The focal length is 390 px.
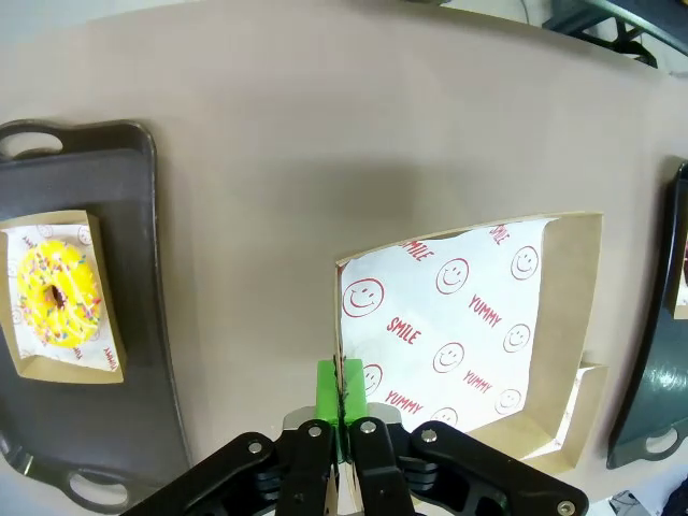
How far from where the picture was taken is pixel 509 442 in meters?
0.190

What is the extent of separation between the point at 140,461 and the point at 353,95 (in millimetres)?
409

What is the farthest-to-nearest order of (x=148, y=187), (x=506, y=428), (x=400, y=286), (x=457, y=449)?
(x=148, y=187) > (x=506, y=428) > (x=400, y=286) > (x=457, y=449)

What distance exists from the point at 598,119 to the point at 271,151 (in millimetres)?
297

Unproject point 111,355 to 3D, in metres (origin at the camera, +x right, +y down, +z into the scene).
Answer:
(-0.205, 0.081, 0.296)

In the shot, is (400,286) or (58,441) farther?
(58,441)

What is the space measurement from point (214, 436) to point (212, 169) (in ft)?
0.806

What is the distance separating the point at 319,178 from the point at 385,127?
0.211 ft

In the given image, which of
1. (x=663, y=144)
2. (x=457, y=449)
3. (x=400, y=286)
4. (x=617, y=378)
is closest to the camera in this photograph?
(x=457, y=449)

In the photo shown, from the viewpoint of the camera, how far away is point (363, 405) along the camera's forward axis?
0.374ft

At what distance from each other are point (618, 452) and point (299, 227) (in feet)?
1.607

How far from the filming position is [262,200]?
0.953 feet

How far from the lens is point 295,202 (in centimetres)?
29.2

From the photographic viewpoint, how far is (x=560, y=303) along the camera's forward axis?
0.178 meters

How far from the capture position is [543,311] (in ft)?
0.606

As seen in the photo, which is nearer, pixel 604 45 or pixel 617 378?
pixel 604 45

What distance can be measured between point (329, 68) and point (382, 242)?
142mm

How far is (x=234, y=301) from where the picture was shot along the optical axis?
1.005 ft

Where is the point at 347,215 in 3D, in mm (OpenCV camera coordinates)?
(3, -37, 297)

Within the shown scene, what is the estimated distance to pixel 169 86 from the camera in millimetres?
264

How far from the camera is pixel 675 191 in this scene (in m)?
0.284

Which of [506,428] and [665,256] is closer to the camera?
[506,428]

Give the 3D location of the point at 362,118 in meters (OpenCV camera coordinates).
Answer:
(0.015, -0.110, 0.282)
